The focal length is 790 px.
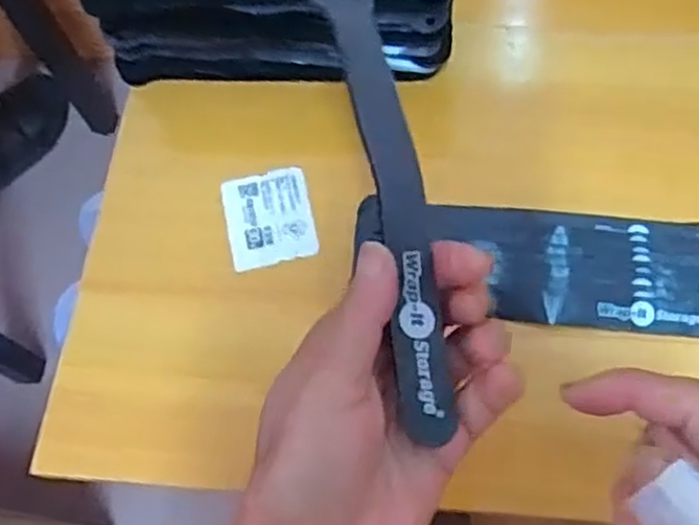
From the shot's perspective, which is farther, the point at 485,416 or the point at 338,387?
the point at 485,416

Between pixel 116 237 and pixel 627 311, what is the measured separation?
0.291 meters

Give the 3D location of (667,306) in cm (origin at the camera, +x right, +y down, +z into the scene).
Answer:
(17.1, 2.4, 41.4)

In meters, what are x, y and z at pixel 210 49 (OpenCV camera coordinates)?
(-0.089, -0.137, 0.519)

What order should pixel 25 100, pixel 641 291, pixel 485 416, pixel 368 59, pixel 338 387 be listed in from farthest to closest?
pixel 25 100 > pixel 641 291 > pixel 368 59 > pixel 485 416 > pixel 338 387

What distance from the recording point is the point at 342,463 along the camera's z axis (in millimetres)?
238

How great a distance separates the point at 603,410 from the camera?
0.807 ft

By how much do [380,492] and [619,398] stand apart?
3.19 inches

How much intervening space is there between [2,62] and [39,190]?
8.31 inches

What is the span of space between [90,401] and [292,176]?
0.558 feet

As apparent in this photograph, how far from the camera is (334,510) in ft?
0.772

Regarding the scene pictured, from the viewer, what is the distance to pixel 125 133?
1.618ft

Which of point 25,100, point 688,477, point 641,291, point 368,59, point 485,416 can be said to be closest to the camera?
point 688,477

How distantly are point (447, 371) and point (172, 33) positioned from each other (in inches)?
12.89

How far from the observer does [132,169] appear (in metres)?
0.485

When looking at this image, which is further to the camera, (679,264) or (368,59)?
(679,264)

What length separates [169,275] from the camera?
48.3 centimetres

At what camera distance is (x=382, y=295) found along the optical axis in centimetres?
26.2

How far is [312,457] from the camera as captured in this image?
233 millimetres

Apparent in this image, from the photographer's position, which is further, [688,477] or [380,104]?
[380,104]

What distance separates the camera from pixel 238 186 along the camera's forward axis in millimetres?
477

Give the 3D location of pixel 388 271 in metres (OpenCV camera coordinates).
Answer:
(0.013, 0.003, 0.265)

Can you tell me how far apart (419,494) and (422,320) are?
0.190 feet
